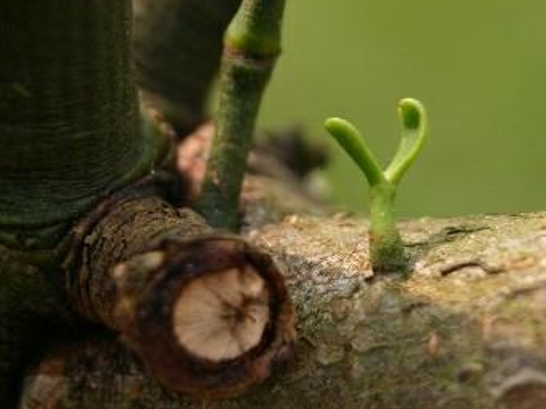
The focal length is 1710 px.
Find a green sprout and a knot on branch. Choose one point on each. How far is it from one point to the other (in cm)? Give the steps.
Green sprout: pixel (384, 179), depth ≈ 17.4 cm
Knot on branch: pixel (182, 295), depth ≈ 15.9 cm
Gap across the image ≈ 2.2 cm
Depth gap = 17.4 - 15.9 = 1.5 cm
Total distance = √(gap across the image² + depth gap²) = √(2.2² + 1.5²) = 2.7 cm
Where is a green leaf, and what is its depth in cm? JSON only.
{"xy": [408, 137], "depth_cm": 17.9}
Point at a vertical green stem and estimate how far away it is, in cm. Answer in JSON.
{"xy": [386, 229], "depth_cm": 17.2}
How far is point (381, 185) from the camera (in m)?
0.17
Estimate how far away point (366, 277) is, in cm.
17.2
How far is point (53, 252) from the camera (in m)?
0.18
